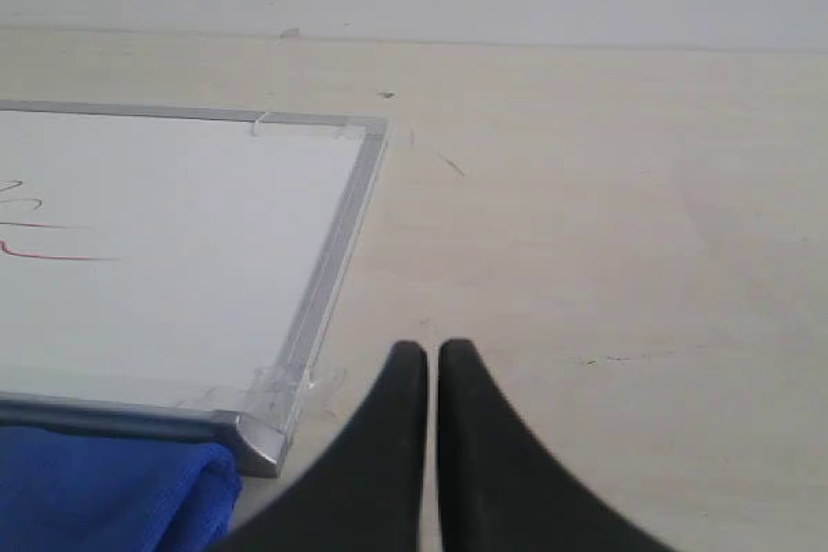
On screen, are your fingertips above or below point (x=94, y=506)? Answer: above
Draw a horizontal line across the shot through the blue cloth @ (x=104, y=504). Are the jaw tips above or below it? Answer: above
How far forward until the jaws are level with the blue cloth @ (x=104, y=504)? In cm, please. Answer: 9.4 cm
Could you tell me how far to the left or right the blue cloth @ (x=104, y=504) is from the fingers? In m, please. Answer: left by 0.119 m
